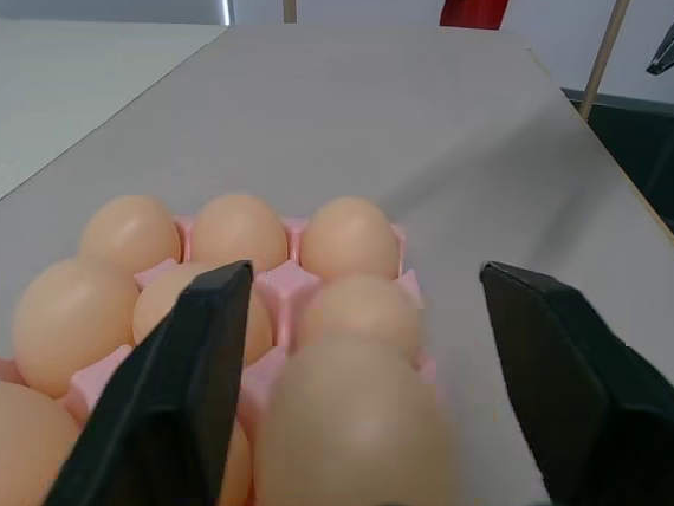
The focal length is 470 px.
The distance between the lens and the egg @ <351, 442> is 94 mm.
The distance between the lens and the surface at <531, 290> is 84 mm.
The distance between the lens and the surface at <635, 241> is 236 mm.
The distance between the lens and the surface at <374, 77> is 446 mm.
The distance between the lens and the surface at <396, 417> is 101 mm.
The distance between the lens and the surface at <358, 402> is 101 mm.
